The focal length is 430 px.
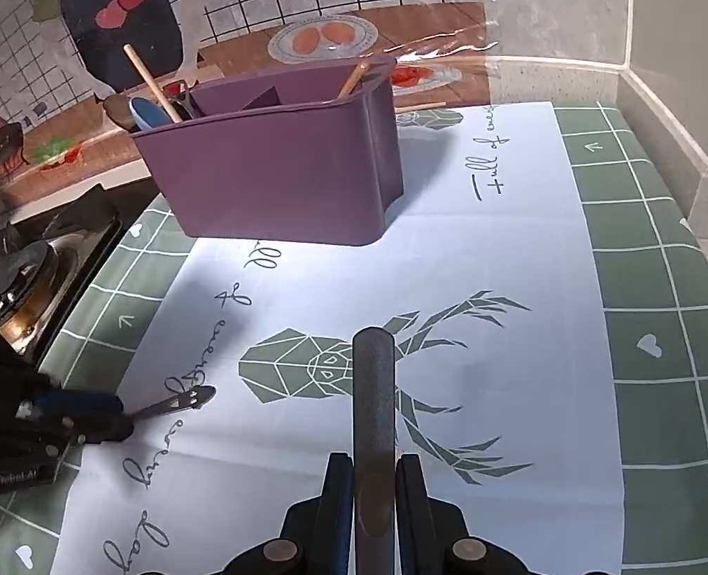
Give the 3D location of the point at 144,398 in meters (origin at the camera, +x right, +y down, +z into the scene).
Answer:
(-0.133, 0.065, 0.242)

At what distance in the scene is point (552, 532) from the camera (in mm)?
144

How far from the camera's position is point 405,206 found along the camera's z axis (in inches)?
12.41

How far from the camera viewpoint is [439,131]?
387 mm

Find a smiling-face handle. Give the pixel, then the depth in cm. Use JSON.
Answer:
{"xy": [181, 401], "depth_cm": 23.5}

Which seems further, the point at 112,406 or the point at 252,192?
the point at 252,192

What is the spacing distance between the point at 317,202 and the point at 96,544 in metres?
0.249

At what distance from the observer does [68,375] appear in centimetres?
26.1

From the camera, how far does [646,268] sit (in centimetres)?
22.1

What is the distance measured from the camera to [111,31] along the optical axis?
40.1cm

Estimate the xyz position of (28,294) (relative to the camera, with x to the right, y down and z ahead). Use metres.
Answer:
(-0.304, -0.008, 0.318)

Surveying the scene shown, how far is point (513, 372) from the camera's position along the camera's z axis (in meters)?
0.203

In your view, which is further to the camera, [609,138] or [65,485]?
[609,138]

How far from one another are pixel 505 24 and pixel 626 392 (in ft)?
1.179

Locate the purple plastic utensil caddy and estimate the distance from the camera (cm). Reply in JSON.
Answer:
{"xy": [293, 174], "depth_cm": 26.5}

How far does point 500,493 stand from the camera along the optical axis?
0.532 feet

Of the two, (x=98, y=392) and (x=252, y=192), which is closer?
(x=98, y=392)

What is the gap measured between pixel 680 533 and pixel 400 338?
0.575 feet

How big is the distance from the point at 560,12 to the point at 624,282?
292mm

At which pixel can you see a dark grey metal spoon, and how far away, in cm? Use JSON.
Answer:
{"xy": [375, 454], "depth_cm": 11.5}
